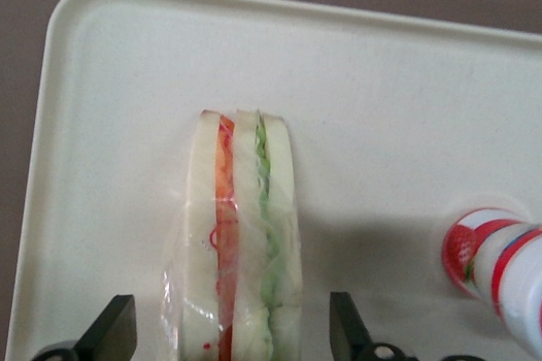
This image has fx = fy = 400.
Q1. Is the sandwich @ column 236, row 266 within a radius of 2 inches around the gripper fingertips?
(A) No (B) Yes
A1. B

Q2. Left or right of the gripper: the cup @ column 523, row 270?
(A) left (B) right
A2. B

